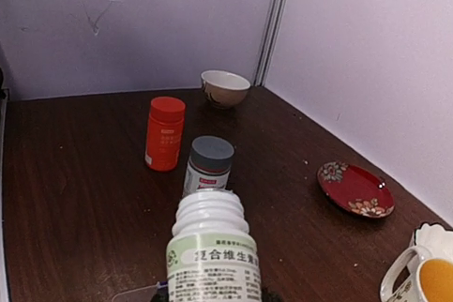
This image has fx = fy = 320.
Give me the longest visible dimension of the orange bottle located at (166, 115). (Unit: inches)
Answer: It measures roughly 4.6 inches.
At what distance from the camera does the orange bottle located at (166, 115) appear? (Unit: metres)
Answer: I'd say 0.445 metres.
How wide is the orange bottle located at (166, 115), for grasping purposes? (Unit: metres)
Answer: Close to 0.050 metres.
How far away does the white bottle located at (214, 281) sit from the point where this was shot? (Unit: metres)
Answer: Looks like 0.078 metres.
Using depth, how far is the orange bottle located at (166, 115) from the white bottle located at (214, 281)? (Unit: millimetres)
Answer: Roughly 379 millimetres in a straight line.
